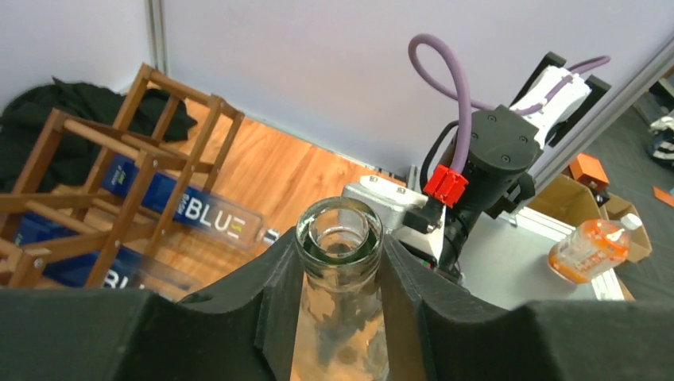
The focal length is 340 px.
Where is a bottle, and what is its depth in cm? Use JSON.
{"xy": [593, 250], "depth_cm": 72.0}
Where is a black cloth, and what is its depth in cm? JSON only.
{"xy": [87, 101], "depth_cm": 62.5}
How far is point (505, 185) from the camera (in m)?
0.254
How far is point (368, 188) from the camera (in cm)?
20.4
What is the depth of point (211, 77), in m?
0.905
